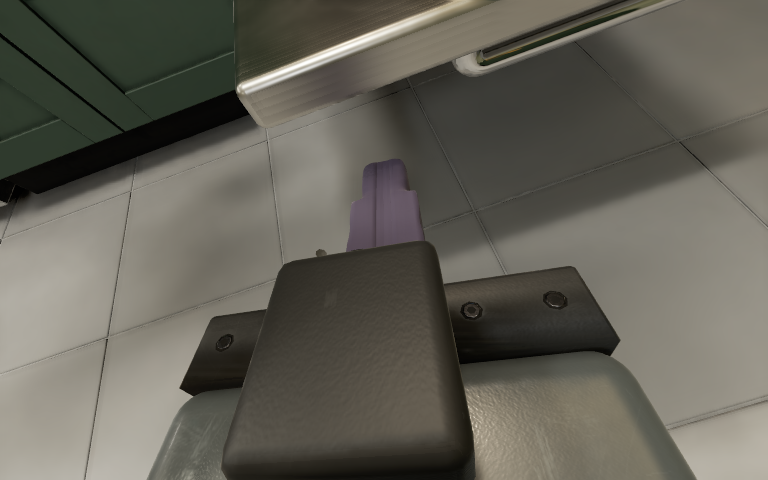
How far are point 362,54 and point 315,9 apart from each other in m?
0.038

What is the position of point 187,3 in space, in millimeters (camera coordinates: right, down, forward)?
(-267, -321, 411)

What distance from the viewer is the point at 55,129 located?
496 millimetres

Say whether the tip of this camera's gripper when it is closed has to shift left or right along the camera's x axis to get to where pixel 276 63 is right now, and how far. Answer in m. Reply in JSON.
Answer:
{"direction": "left", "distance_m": 0.043}

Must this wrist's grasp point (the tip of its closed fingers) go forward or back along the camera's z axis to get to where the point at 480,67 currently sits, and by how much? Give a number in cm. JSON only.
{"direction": "forward", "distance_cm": 2.5}

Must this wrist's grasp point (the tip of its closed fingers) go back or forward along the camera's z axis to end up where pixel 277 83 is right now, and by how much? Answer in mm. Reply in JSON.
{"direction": "back", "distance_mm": 41}

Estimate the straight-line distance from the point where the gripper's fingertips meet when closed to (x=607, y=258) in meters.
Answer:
0.365

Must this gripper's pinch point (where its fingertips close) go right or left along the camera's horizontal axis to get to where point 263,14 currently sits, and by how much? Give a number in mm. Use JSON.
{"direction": "left", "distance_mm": 57}

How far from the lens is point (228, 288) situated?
0.476 metres

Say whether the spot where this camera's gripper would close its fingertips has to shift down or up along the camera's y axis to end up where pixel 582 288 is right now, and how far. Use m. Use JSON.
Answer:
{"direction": "down", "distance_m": 0.039}

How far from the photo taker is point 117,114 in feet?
1.648

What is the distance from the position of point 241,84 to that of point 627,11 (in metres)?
0.217

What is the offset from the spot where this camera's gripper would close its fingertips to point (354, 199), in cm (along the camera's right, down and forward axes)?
(-5.1, -3.8, 34.5)

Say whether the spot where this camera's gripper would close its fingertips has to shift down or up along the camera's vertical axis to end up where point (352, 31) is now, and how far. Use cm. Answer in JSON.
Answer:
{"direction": "up", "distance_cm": 5.0}

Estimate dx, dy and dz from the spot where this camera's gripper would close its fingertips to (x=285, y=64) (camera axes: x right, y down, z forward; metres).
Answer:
(-0.039, -0.038, -0.042)

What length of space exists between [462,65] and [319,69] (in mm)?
101

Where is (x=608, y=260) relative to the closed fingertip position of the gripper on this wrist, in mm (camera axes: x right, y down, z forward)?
(281, 54, 227)

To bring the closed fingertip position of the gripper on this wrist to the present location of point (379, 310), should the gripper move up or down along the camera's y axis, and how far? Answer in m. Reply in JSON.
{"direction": "down", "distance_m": 0.039}

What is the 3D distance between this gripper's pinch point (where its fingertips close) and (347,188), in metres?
0.369

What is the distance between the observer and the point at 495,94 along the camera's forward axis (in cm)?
53.9
